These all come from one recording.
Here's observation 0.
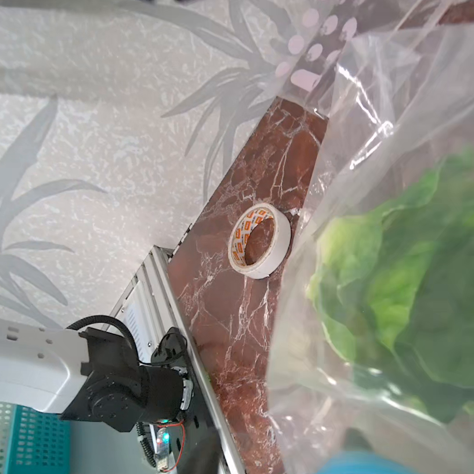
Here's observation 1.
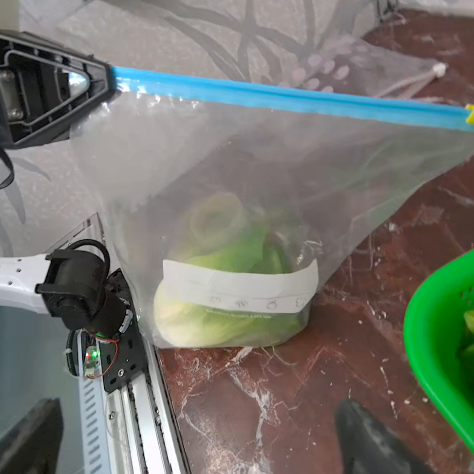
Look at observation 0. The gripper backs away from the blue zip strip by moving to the left.
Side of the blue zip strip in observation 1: left.
